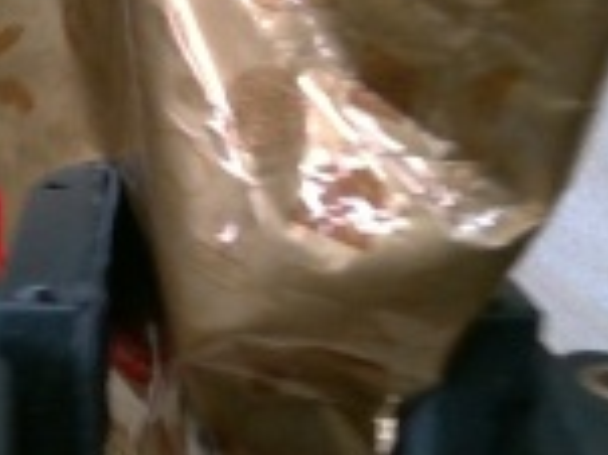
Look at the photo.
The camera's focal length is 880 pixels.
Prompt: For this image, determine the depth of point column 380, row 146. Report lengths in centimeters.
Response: 7 cm

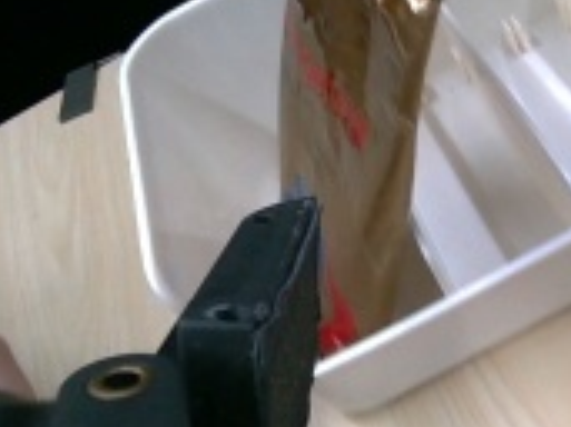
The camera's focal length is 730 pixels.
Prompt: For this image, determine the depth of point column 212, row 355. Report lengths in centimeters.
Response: 7 cm

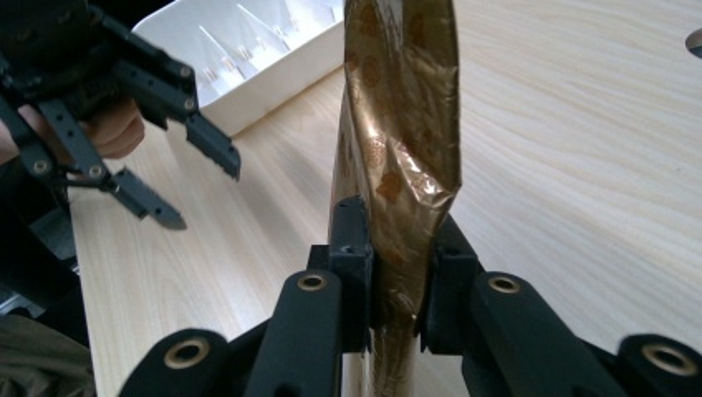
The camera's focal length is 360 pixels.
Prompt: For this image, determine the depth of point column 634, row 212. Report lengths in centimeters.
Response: 22 cm

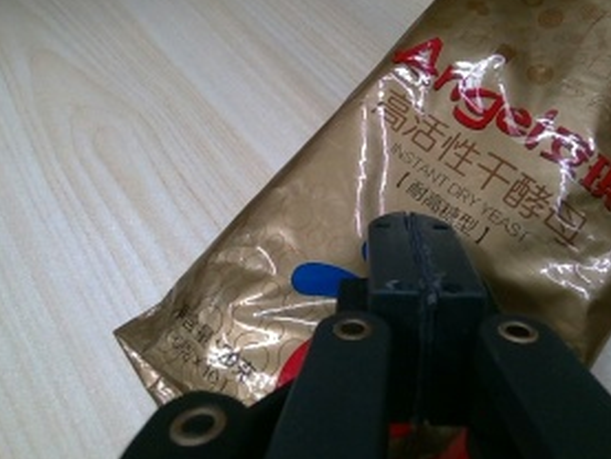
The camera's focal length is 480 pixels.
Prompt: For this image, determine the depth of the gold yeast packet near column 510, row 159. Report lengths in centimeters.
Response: 11 cm

